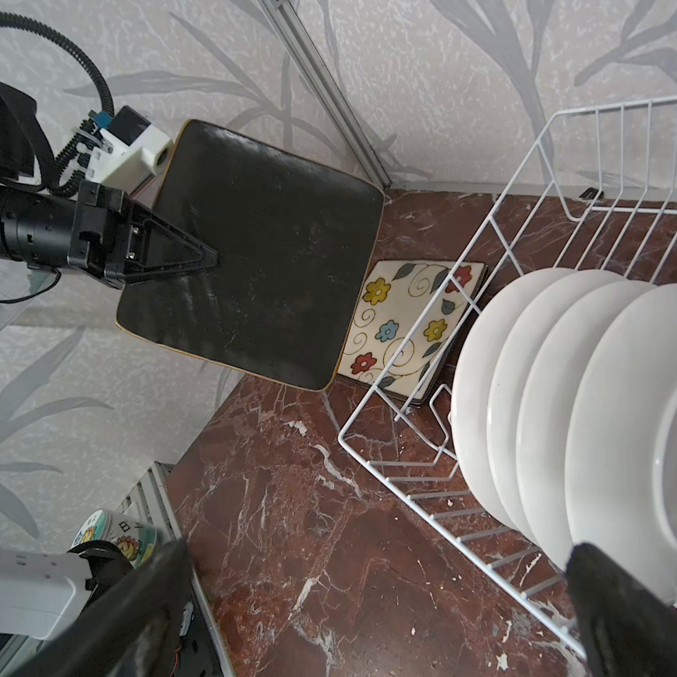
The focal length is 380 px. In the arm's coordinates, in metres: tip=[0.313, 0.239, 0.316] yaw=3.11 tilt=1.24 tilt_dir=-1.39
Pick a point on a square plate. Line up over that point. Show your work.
Square plate: at (273, 251)
Where the gripper would land: (575, 649)
Gap right in the picture ≈ -0.141 m
Gap up in the picture ≈ 0.277 m
Picture right, in the arm's axes = (cos(yaw), sin(yaw)) = (cos(3.11), sin(3.11)) = (-1.000, 0.032)
Picture up, in the arm's axes = (-sin(yaw), cos(yaw)) = (-0.032, -1.000)
Move = gap right * picture right + gap up * picture up = -0.141 * (-1.000, 0.032) + 0.277 * (-0.032, -1.000) = (0.132, -0.282) m
Target = tip + move = (0.313, 0.239) + (0.132, -0.282) = (0.445, -0.043) m
Distance to move = sqrt(0.132^2 + (-0.282)^2) = 0.311 m
Lined up before the move (within 0.02 m)? 0.311 >= 0.02, so no
